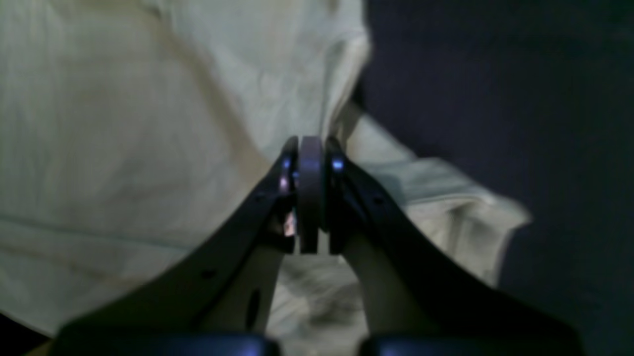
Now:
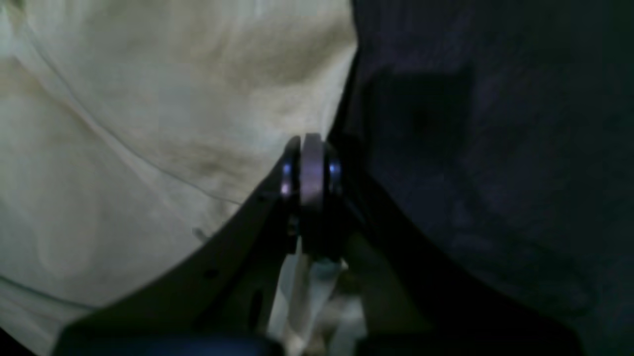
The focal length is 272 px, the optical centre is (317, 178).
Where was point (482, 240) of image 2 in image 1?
[460, 157]
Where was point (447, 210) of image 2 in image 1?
[437, 131]
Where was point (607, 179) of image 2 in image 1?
[535, 111]
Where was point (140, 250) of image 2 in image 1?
[168, 165]
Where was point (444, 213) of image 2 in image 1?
[435, 134]
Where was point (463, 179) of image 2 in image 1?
[449, 106]
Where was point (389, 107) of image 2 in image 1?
[405, 50]
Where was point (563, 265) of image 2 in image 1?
[513, 179]
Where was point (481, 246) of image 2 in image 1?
[459, 162]
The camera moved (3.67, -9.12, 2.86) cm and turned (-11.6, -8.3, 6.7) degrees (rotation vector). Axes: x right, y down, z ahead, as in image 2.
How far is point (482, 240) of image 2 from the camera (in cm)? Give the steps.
Same point in image 1: (460, 157)
Lens distortion: small
Without the rotation = (460, 157) rotated by (11.6, 8.3, -6.7) degrees = (516, 73)
Shift in y = 73 - 240 = -167 px
Pixels from centre = 73 - 178 = -105 px
Depth = (focal length · move down - pixels from centre · move ahead) / shift = (272 · (-9.12) - (-105) · 2.86) / (-167) = (-2480.64 - (-300.3)) / (-167) = -2180.34 / (-167) = 13.1 cm
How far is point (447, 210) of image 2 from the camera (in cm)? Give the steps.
Same point in image 1: (437, 131)
Lens distortion: small
Without the rotation = (437, 131) rotated by (11.6, 8.3, -6.7) degrees = (487, 46)
Shift in y = 46 - 210 = -164 px
Pixels from centre = 46 - 178 = -132 px
Depth = (focal length · move down - pixels from centre · move ahead) / shift = (272 · (-9.12) - (-132) · 2.86) / (-164) = (-2480.64 - (-377.52)) / (-164) = -2103.12 / (-164) = 12.8 cm
